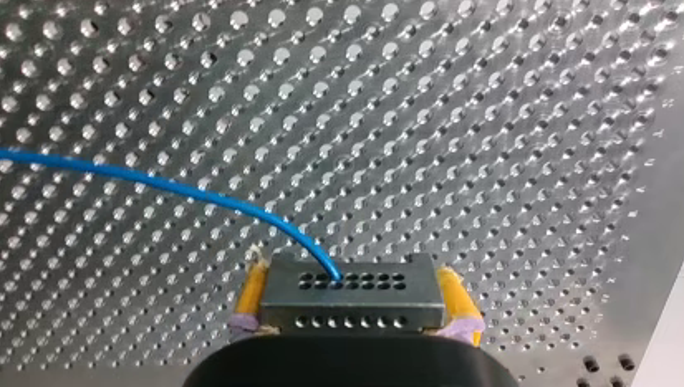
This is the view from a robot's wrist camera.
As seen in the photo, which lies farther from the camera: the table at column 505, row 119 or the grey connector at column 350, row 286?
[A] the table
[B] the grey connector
[A] the table
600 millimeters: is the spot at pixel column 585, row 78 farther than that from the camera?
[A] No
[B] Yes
[A] No
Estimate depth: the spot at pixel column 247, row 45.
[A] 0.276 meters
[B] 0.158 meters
[A] 0.276 meters
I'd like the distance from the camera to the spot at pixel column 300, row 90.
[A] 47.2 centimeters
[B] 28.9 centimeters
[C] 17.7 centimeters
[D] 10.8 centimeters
[B] 28.9 centimeters
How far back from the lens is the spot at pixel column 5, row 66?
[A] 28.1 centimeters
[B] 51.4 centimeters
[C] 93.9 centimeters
[A] 28.1 centimeters
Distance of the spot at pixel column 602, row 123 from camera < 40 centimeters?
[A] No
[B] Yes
[B] Yes
